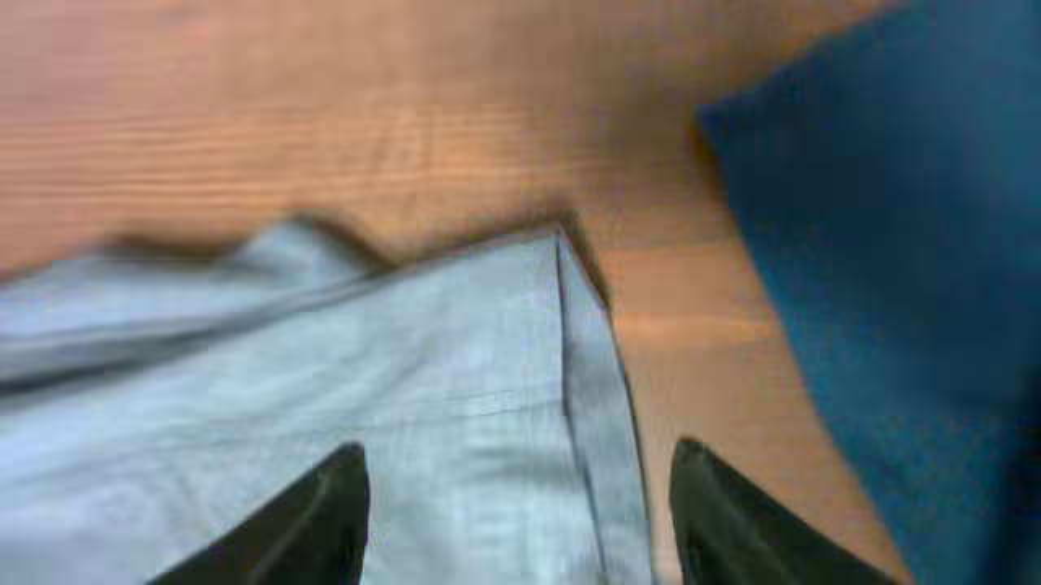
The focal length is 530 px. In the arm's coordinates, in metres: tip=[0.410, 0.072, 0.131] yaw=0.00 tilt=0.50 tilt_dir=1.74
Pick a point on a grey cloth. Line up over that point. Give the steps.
Grey cloth: at (197, 374)
Spot straight below the gripper: (546, 388)
Gap right in the image ≈ -0.170 m
Gap up in the image ≈ 0.004 m
Image right, in the arm's axes = (cos(yaw), sin(yaw)) = (cos(0.00), sin(0.00)) = (1.000, 0.000)
Image up, in the arm's axes = (-sin(yaw), cos(yaw)) = (0.000, 1.000)
Move = gap right * image right + gap up * image up = -0.170 * (1.000, 0.000) + 0.004 * (0.000, 1.000) = (-0.170, 0.004) m
Target = tip + move = (0.410, 0.072) + (-0.170, 0.004) = (0.240, 0.076) m
Length of the move = sqrt((-0.170)^2 + 0.004^2) = 0.170 m
Already lined up (within 0.02 m)? 0.170 >= 0.02, so no
